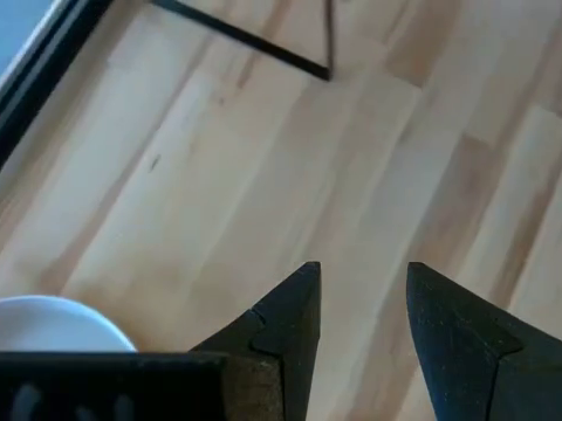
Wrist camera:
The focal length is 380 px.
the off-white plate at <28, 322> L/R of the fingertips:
left
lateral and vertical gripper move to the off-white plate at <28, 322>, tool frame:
9 inches to the left / 5 inches down
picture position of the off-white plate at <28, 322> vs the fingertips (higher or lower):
lower
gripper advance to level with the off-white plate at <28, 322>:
5 inches
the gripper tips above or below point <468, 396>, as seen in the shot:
above
